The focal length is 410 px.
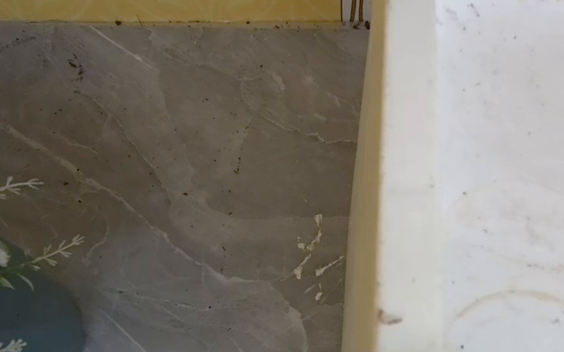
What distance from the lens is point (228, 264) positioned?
0.364 meters

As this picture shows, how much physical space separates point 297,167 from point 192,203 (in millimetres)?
96

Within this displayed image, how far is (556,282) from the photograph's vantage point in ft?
0.357

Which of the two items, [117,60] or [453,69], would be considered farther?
[117,60]

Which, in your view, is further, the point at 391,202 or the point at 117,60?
the point at 117,60

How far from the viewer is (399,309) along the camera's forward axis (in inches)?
3.23

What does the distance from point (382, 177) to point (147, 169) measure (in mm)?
345

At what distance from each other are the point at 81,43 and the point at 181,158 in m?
0.160

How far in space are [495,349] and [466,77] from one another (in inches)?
3.44

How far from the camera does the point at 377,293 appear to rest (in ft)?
0.277

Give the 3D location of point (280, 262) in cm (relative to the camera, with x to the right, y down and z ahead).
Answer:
(0.1, 7.0, 36.1)

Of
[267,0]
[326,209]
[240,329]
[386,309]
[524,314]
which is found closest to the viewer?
[386,309]

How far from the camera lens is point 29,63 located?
1.564 feet

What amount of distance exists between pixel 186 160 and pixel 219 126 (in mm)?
45

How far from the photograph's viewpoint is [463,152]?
12.8 cm

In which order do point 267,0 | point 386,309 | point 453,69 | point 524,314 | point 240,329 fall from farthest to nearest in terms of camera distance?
point 267,0, point 240,329, point 453,69, point 524,314, point 386,309

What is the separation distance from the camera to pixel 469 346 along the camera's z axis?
103 millimetres

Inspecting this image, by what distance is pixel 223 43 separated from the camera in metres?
0.482

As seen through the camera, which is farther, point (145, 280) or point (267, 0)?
point (267, 0)

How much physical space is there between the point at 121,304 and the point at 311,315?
147 millimetres

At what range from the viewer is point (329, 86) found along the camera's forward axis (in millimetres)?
451

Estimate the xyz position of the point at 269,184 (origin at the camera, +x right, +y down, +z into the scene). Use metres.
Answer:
(-0.008, 0.008, 0.398)

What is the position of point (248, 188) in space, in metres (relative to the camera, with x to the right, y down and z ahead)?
(-0.026, 0.012, 0.397)
